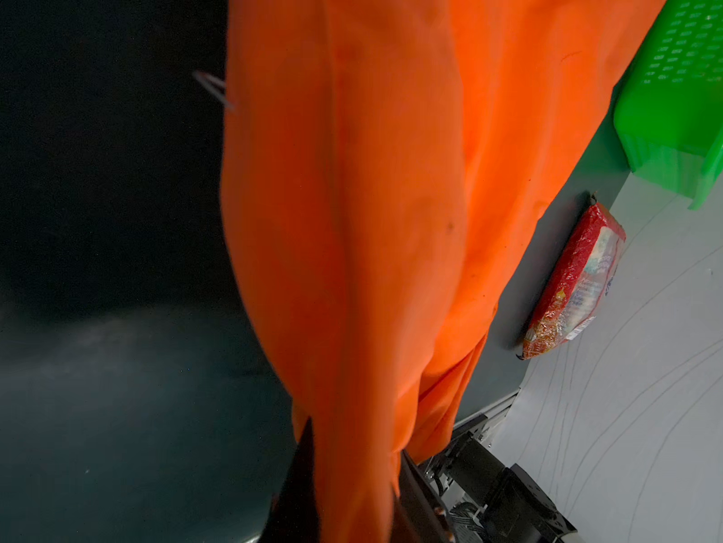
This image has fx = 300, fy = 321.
Operator: What's the length of the vector from the spot at pixel (636,362) to the spot at pixel (692,291)? Use centimetres. Digits only.
Robot: 13.5
Operator: Estimate the distance from the camera to the spot at pixel (31,473). Use centimetres. Digits only.
Robot: 9.2
Operator: How far away from the viewer does the spot at pixel (636,362) sit? Use centimetres. Digits only.
Robot: 56.6
Operator: In terms of distance to the camera, which is greater: the spot at pixel (649,368) or the spot at pixel (136,286)?
Robot: spot at pixel (649,368)
Operator: depth from camera for the spot at pixel (649,375)
Use centimetres. Digits only.
Robot: 55.5
Operator: What is the distance between the camera and the spot at pixel (69,527)? Use centimetres. Digits only.
Robot: 10.8
